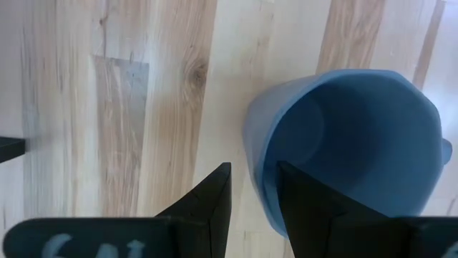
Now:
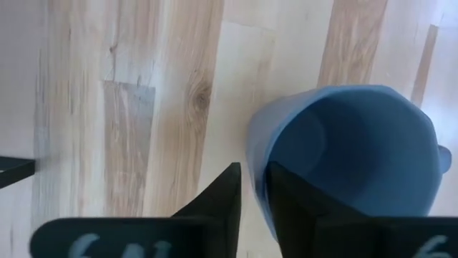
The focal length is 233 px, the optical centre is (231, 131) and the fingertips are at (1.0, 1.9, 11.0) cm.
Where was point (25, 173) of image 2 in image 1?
[15, 153]
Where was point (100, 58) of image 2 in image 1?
[90, 30]
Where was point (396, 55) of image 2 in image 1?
[400, 33]
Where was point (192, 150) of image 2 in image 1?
[189, 130]
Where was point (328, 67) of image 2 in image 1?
[329, 45]
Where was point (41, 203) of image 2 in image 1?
[34, 184]
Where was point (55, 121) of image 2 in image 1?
[44, 99]
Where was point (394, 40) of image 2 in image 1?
[398, 17]
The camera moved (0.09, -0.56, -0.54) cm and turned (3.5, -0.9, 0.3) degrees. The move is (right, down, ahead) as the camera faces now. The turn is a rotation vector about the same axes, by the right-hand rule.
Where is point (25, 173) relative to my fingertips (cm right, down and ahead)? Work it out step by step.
Same point in image 1: (15, 153)
Lens distortion: small
Corrected for the turn = (15, 153) rotated by (-3.5, 0.9, -0.3) degrees = (20, 168)
Parallax in x = 20 - 25 = -5 px, too small to triangulate
Depth ~ 18.2 cm
Right of the camera ~ -16.4 cm
Down from the camera ~ 3.4 cm
Offset = (right, down, depth) - fingertips = (-16.4, 3.4, 18.2) - (1.0, 1.9, 11.0) = (-17.4, 1.5, 7.2) cm
Would closing now pinch that exact spot? no
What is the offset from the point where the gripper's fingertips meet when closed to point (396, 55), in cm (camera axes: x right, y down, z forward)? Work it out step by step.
Same point in image 1: (400, 33)
Lens distortion: small
Corrected for the turn = (400, 33) rotated by (-3.5, 0.9, -0.3) degrees = (401, 47)
Parallax in y = 47 - 55 = -8 px, too small to triangulate
Depth ~ 21.2 cm
Right of the camera ~ 15.3 cm
Down from the camera ~ -7.0 cm
Offset = (right, down, depth) - fingertips = (15.3, -7.0, 21.2) - (1.0, 1.9, 11.0) = (14.3, -8.9, 10.2) cm
Would closing now pinch that exact spot? no
